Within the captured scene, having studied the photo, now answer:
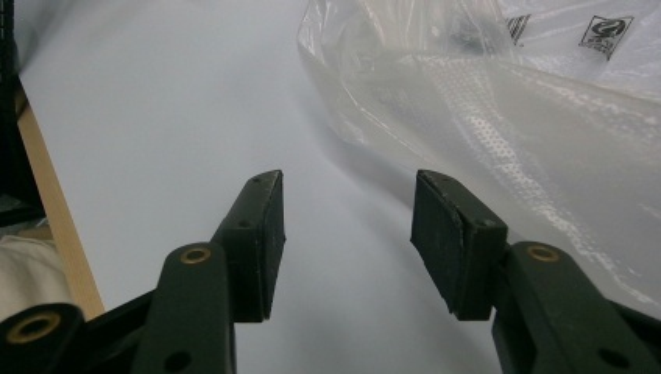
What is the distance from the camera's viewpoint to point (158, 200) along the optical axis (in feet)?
0.656

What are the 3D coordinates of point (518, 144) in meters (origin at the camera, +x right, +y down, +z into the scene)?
(0.052, -0.012, 0.094)

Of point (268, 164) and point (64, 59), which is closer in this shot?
point (268, 164)

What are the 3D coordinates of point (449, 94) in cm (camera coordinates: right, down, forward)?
(3.7, -2.9, 10.5)

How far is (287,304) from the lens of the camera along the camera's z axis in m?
0.148

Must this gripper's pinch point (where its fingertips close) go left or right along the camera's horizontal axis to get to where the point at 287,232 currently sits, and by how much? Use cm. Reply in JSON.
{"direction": "left", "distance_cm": 2.9}

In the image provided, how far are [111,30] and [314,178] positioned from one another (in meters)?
0.269

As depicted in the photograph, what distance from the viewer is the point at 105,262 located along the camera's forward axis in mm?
196

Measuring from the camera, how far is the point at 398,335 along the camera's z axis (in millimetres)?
128

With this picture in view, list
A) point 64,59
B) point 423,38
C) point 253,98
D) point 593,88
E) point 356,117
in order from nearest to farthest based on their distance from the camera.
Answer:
point 593,88
point 356,117
point 423,38
point 253,98
point 64,59

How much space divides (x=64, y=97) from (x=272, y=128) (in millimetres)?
220

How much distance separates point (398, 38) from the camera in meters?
0.140

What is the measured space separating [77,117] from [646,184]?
0.336 metres

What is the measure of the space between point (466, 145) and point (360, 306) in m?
0.076

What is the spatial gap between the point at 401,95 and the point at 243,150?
10.5 centimetres

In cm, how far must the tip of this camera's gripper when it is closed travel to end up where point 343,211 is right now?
4.4

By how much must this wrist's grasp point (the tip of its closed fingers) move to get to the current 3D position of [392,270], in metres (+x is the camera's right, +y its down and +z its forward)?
(0.017, 0.028, 0.026)

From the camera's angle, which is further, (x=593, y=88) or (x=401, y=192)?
(x=401, y=192)

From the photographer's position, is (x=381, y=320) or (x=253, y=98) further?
(x=253, y=98)

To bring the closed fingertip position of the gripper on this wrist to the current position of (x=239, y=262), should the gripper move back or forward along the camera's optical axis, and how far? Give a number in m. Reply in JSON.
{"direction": "back", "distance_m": 0.039}

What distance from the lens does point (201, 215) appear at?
7.24 inches

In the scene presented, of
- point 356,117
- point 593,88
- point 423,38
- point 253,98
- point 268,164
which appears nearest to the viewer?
point 593,88

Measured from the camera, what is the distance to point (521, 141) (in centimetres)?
9.3

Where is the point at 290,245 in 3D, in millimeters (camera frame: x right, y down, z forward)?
(-18, 28, 158)

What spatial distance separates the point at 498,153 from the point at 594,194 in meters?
0.025

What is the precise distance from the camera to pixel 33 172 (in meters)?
0.282

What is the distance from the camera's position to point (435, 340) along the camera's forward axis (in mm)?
124
